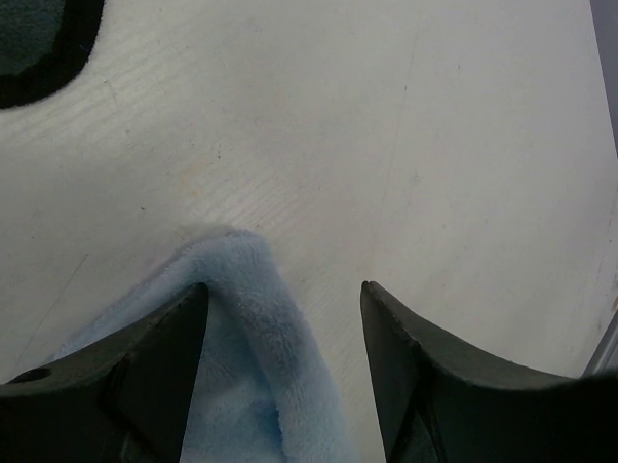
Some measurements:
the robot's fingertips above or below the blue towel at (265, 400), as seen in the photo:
above
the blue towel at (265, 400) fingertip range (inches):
2
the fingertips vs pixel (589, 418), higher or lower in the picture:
higher
